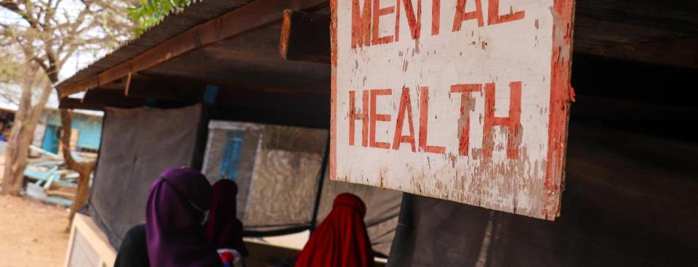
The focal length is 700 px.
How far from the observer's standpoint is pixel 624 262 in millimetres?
1826

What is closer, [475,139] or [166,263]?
[475,139]

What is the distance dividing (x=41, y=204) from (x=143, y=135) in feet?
43.7

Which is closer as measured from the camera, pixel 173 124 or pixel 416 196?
pixel 416 196

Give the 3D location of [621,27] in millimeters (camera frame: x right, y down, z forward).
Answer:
(881, -342, 2281)

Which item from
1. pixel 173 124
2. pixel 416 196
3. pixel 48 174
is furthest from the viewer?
pixel 48 174

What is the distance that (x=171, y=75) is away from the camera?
564 centimetres

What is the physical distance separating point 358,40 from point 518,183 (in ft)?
2.23

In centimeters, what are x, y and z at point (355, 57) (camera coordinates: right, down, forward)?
(2, -20, 185)

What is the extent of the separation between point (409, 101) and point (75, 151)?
3248 cm

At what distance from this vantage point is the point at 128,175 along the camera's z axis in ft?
22.0

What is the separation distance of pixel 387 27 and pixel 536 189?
0.62m

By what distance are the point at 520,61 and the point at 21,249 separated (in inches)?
514

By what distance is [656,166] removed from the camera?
181cm

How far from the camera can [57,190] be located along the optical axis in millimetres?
20266

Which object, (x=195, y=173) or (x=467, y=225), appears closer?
(x=467, y=225)

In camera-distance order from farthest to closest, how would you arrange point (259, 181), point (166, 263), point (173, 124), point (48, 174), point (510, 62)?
point (48, 174) → point (259, 181) → point (173, 124) → point (166, 263) → point (510, 62)

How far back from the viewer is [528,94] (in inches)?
52.2

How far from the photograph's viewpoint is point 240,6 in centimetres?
308

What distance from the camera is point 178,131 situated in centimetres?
556

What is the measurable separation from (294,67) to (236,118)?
89.9 inches

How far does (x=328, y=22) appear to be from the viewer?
273 centimetres

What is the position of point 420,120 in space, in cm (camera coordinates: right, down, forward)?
(16, -3, 161)
